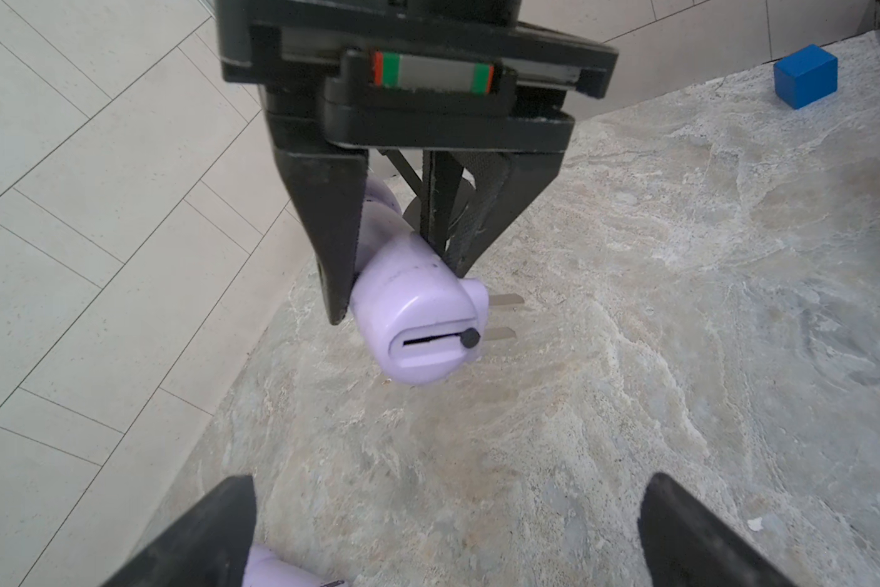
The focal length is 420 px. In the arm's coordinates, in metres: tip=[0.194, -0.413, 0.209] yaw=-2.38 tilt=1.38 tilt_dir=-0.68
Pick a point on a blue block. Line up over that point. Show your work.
Blue block: at (805, 76)
Spot straight below the gripper: below the image
Gap right in the image ≈ 0.229 m
Gap up in the image ≈ 0.295 m
Image right, in the arm's axes = (cos(yaw), sin(yaw)) = (cos(-2.38), sin(-2.38)) = (-0.724, -0.690)
Image up, in the arm's axes = (-sin(yaw), cos(yaw)) = (0.690, -0.724)
Move = gap right × image right + gap up × image up = 0.229 × (-0.724, -0.690) + 0.295 × (0.690, -0.724) = (0.038, -0.372) m
New position = tip + move = (0.194, -0.413) + (0.038, -0.372) = (0.232, -0.785) m
Distance to move = √(0.038² + (-0.372)²) = 0.374 m
Lined up to begin with (within 0.02 m)? 0.374 ≥ 0.02, so no
